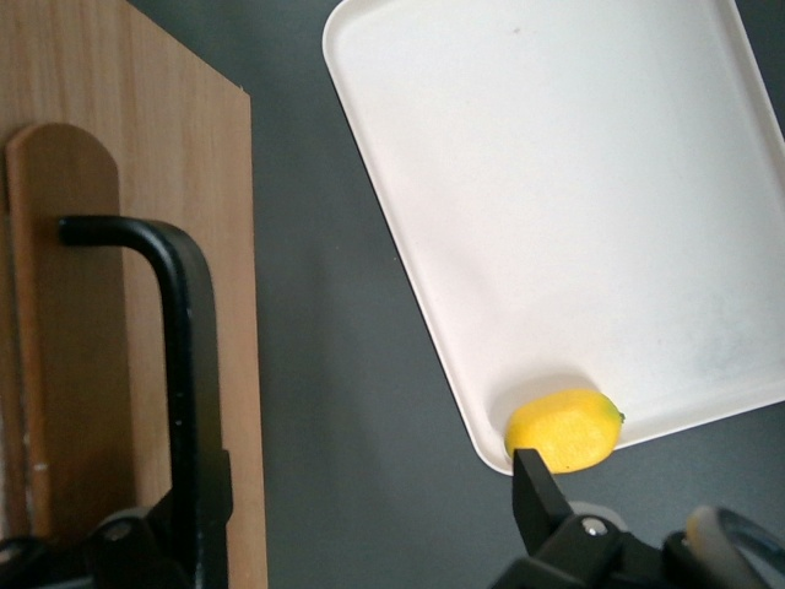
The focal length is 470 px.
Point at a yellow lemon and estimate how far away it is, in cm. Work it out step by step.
Position in the image: (573, 423)
Edges: (505, 446), (623, 417)
Size in pixels = √((623 - 505)² + (446 - 417)²) = 122 px
Real size ≈ 8.3 cm
Distance from the camera = focal length × real size / size in pixels = 470 × 8.3 / 122 = 32.0 cm
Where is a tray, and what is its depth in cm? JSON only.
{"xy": [573, 158], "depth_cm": 34.2}
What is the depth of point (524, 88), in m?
0.343
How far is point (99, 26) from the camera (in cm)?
14.5
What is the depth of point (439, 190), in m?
0.359
